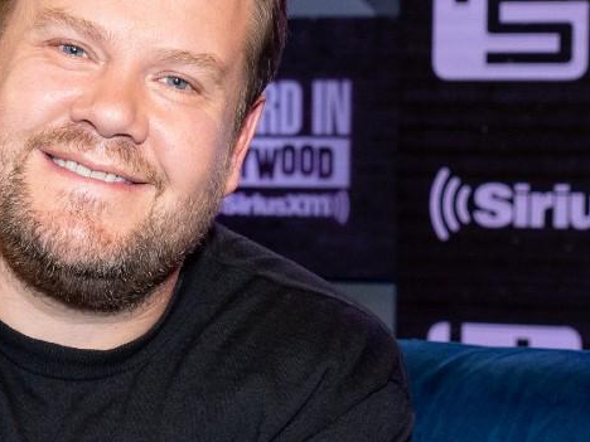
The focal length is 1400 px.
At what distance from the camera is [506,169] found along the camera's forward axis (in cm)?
301

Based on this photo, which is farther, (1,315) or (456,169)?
(456,169)

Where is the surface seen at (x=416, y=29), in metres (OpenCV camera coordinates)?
(0.26, -0.41, 3.03)

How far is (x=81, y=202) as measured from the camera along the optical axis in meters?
1.38

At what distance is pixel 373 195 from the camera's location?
412 cm

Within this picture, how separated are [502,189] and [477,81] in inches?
9.2

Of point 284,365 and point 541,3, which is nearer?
point 284,365

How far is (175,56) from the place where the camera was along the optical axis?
1.38 meters

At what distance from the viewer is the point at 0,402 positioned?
4.31ft

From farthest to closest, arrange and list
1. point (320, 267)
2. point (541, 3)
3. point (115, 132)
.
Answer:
1. point (320, 267)
2. point (541, 3)
3. point (115, 132)

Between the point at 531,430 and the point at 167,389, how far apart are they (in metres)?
0.35

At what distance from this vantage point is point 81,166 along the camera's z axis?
1.38 metres

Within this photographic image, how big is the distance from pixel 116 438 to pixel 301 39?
284 centimetres

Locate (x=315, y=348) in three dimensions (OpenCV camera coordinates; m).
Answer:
(0.02, 0.13, 1.40)

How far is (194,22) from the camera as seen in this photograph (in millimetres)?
1391

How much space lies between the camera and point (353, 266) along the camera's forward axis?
164 inches

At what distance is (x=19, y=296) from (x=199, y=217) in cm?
20

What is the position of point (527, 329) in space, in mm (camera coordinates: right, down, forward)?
(487, 228, 3016)

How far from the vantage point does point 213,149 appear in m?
1.43

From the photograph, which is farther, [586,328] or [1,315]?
[586,328]

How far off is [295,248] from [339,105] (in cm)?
44

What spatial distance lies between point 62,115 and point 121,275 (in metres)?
0.17

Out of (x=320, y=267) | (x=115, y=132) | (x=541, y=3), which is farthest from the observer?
(x=320, y=267)
